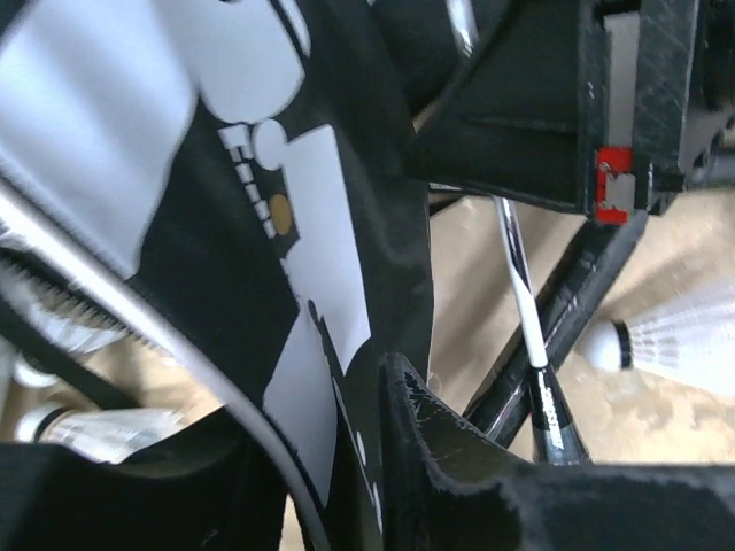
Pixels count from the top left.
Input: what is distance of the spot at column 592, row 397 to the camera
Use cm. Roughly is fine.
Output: approx. 28 centimetres
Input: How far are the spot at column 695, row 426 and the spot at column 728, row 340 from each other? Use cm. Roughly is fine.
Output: approx. 9 centimetres
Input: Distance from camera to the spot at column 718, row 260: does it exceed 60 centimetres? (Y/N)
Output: N
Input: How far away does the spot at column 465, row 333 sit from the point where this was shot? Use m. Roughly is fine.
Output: approx. 0.28 metres
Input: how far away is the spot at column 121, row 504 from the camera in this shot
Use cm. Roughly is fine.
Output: approx. 5 centimetres
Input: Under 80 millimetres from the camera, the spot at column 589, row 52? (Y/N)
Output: N
